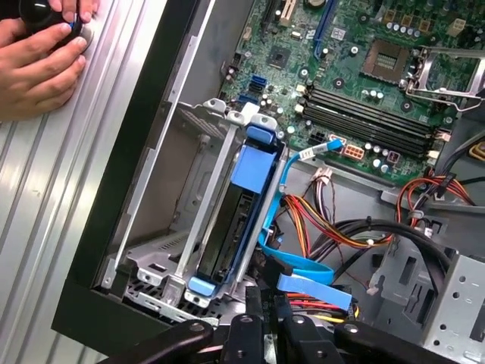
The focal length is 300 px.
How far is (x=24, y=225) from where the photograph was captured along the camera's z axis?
388mm

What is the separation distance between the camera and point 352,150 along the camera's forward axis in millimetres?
310

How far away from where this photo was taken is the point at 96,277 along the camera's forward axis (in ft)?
0.62

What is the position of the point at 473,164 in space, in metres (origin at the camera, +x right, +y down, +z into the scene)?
(0.245, -0.023, 0.315)

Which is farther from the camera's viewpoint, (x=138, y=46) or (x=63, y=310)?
(x=138, y=46)

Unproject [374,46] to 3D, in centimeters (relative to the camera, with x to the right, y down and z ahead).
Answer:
(14.1, -14.9, 31.8)

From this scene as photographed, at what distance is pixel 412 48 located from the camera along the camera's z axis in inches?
12.35

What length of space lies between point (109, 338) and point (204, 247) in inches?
3.18

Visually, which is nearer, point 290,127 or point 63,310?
point 63,310

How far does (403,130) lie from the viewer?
0.31 m

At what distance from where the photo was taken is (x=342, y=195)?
33.1 centimetres

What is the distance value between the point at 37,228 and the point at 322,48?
41.5cm

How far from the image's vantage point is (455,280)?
0.17 metres

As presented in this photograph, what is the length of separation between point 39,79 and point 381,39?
0.39 metres

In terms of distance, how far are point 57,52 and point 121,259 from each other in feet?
0.94

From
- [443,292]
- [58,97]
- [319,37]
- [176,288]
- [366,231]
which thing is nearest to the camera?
[443,292]

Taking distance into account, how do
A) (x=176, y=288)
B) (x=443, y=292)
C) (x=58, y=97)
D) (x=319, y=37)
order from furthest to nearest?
1. (x=58, y=97)
2. (x=319, y=37)
3. (x=176, y=288)
4. (x=443, y=292)

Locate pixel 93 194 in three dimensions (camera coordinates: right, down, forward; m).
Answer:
(-0.189, 0.011, 0.378)

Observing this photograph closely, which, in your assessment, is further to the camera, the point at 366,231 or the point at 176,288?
the point at 366,231

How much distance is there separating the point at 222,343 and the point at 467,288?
152 mm

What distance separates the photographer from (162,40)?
185 millimetres

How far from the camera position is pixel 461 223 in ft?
0.77

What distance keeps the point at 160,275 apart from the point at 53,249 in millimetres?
265
